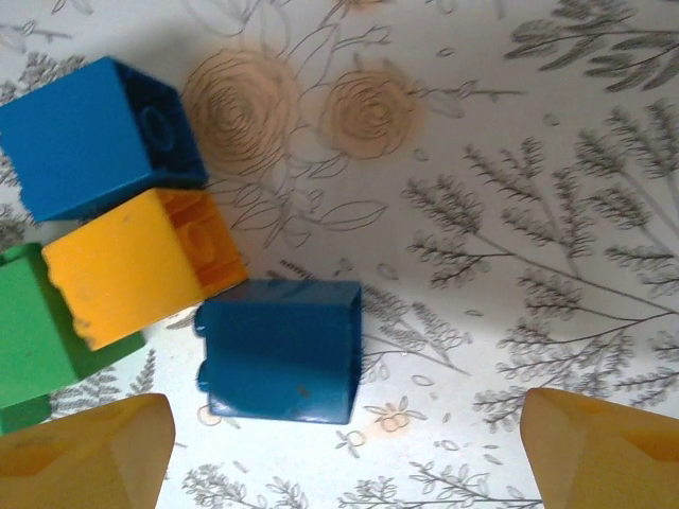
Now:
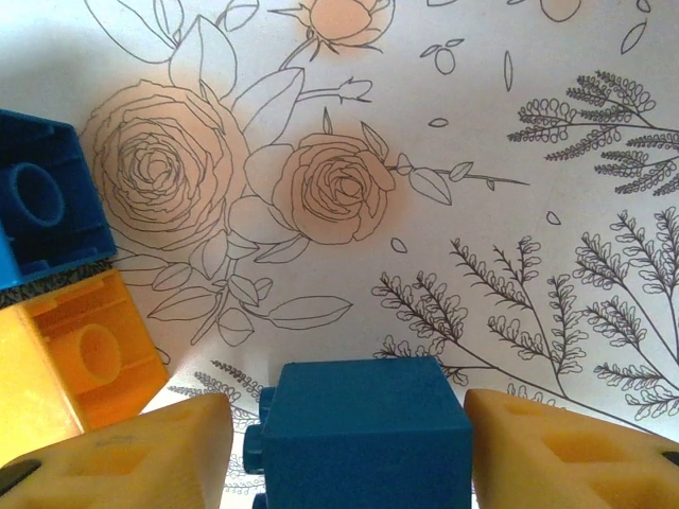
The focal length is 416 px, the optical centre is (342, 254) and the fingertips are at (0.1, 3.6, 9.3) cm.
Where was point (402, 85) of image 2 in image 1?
[413, 26]
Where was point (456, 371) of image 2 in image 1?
[479, 259]
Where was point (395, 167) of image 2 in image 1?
[412, 91]
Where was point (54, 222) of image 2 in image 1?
[168, 148]
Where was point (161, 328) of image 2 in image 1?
[241, 236]
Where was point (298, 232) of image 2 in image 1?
[340, 151]
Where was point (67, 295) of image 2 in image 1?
[179, 198]
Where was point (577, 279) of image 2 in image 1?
[579, 171]
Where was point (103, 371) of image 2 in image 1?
[203, 255]
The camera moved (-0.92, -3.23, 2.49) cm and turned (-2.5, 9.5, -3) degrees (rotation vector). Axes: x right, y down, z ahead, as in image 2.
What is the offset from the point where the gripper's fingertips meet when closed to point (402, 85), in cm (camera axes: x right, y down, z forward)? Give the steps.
Same point in image 1: (413, 26)
Lens distortion: small
With the camera's turn undone = (413, 26) rotated by (2.5, -9.5, 3) degrees = (357, 8)
Disparity in y = 8 - 85 = -77 px
Pixels from centre = 8 - 254 = -246 px
Depth = (focal length * move down - pixels from centre * move ahead) / disparity = (416 * (-3.23) - (-246) * 2.49) / (-77) = (-1343.68 - (-612.54)) / (-77) = -731.14 / (-77) = 9.5 cm
Right of the camera = (x - centre x) * depth / focal length = (402 - 342) * 9.5 / 416 = 1.4 cm
Down from the camera = (y - centre y) * depth / focal length = (85 - 254) * 9.5 / 416 = -3.9 cm
From the fingertips = (right, down, depth) - fingertips = (1.4, -3.9, 9.5) - (0.1, 3.6, 9.3) = (1.3, -7.5, 0.2) cm
Is that point where the fingertips would close? no
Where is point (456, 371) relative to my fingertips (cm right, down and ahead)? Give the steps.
Same point in image 1: (479, 259)
Lens distortion: small
With the camera's turn undone = (479, 259) rotated by (2.5, -9.5, 3) degrees = (406, 246)
Disparity in y = 246 - 371 = -125 px
Pixels from centre = 246 - 254 = -8 px
Depth = (focal length * move down - pixels from centre * move ahead) / disparity = (416 * (-3.23) - (-8) * 2.49) / (-125) = (-1343.68 - (-19.92)) / (-125) = -1323.76 / (-125) = 10.6 cm
Right of the camera = (x - centre x) * depth / focal length = (456 - 342) * 10.6 / 416 = 2.9 cm
Down from the camera = (y - centre y) * depth / focal length = (371 - 254) * 10.6 / 416 = 3.0 cm
From the fingertips = (right, down, depth) - fingertips = (2.9, 3.0, 10.6) - (0.1, 3.6, 9.3) = (2.8, -0.6, 1.3) cm
Is that point where the fingertips would close? maybe
